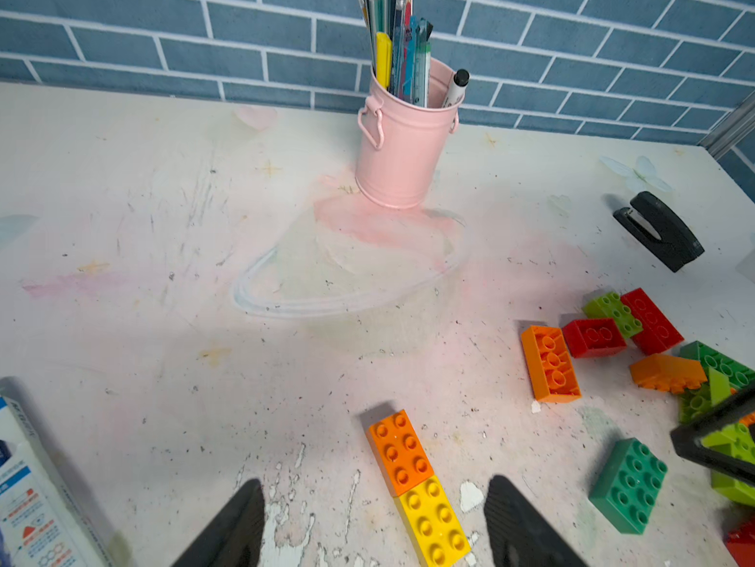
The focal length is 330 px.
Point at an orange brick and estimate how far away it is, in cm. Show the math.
Pixel: (403, 462)
Opposite edges: (378, 463), (420, 443)
Apparent size = √((420 - 378)² + (463 - 443)²) = 47 px
Physical size ≈ 3.4 cm
Distance from the camera = focal length · physical size / apparent size = 330 · 3.4 / 47 = 23.9 cm
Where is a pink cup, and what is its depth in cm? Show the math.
Pixel: (407, 131)
Opposite edges: (362, 132), (447, 135)
Apparent size = √((447 - 362)² + (135 - 132)²) = 85 px
Physical size ≈ 8.7 cm
Distance from the camera = focal length · physical size / apparent size = 330 · 8.7 / 85 = 33.8 cm
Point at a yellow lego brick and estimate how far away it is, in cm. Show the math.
Pixel: (436, 531)
Opposite edges: (409, 535), (455, 515)
Apparent size = √((455 - 409)² + (535 - 515)²) = 50 px
Physical size ≈ 3.5 cm
Distance from the camera = focal length · physical size / apparent size = 330 · 3.5 / 50 = 23.1 cm
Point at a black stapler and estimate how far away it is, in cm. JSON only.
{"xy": [675, 246], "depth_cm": 41.0}
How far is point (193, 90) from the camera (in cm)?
45.1
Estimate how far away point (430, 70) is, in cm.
33.9
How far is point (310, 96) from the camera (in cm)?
47.5
